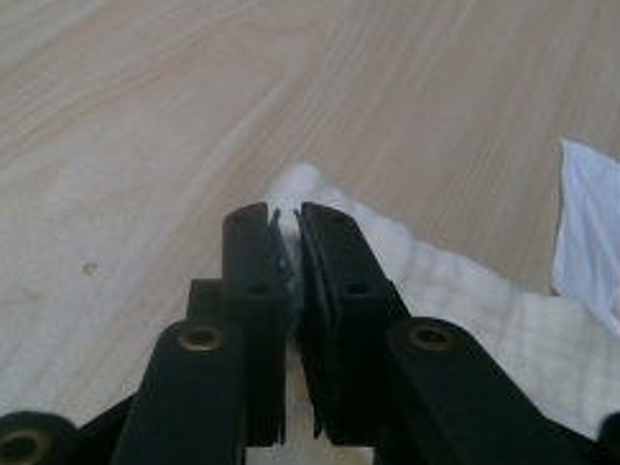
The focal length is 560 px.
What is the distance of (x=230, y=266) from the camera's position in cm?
8.5

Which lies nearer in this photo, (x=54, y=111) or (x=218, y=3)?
(x=54, y=111)

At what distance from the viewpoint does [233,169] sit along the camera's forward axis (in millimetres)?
166

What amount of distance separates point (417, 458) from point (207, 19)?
0.167 m

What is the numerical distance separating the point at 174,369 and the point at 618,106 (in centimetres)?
27.0

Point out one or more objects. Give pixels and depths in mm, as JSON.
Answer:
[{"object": "small white label", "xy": [593, 221], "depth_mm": 224}]

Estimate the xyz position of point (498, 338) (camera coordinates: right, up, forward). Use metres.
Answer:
(0.054, -0.031, 0.172)

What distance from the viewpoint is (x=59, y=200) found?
0.452ft

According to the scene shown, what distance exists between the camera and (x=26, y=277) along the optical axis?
12.5 centimetres

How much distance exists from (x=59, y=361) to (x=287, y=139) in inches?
3.84

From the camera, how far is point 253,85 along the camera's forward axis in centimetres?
18.5

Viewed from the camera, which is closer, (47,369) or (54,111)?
(47,369)

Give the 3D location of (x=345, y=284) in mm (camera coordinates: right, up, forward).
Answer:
(5, -7, 81)

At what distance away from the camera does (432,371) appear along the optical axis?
6.7 cm

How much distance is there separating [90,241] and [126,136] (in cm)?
3.6

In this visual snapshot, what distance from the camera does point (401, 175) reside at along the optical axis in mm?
194

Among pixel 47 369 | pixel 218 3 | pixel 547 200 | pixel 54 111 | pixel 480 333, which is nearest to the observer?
pixel 47 369

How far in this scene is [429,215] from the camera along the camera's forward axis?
0.626 feet
